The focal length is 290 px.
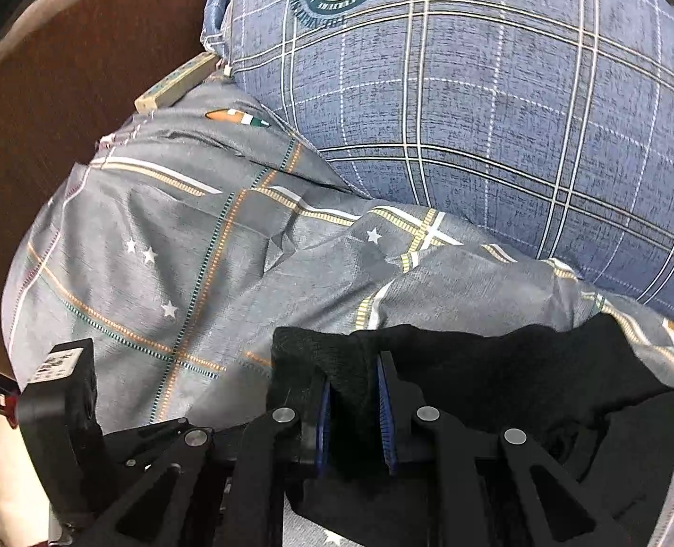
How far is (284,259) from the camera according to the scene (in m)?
0.299

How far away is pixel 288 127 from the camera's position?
31.2 cm

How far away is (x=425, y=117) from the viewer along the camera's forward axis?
0.226 m

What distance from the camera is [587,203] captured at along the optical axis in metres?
0.175

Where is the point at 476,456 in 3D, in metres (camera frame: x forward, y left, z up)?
(0.059, -0.036, -0.048)

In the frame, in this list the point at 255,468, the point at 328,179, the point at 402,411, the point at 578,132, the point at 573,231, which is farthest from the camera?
the point at 328,179

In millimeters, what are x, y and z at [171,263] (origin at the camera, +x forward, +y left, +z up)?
(251, 162, 11)

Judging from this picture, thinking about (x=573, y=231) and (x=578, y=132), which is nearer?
(x=578, y=132)

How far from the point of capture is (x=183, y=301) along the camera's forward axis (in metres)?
0.251

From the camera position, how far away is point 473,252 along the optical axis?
0.257 metres

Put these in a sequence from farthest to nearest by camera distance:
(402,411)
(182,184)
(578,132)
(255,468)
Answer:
(182,184)
(578,132)
(402,411)
(255,468)

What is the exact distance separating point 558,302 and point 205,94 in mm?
489

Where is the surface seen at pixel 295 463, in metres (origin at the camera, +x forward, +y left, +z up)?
(0.064, 0.011, -0.049)

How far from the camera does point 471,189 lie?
0.242 metres

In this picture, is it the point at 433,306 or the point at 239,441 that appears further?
the point at 433,306

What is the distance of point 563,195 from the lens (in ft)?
0.615

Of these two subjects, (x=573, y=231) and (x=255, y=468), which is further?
(x=573, y=231)

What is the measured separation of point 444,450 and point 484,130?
241 mm

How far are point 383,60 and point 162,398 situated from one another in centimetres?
38.2

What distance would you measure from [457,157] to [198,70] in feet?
1.286

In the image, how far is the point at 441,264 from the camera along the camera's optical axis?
0.256 meters

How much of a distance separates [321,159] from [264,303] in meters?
0.172

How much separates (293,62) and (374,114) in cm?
11.9
